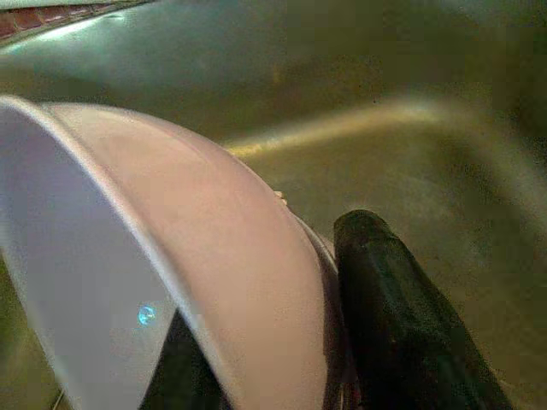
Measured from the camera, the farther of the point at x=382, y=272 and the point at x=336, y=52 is the point at x=336, y=52.
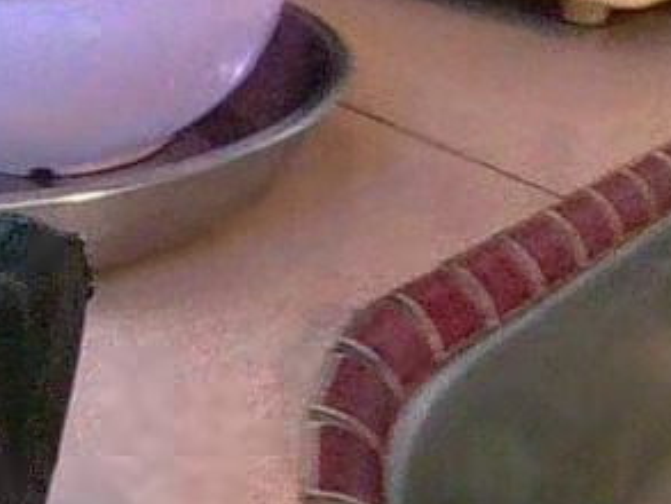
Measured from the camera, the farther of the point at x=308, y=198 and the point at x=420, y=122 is the point at x=420, y=122.
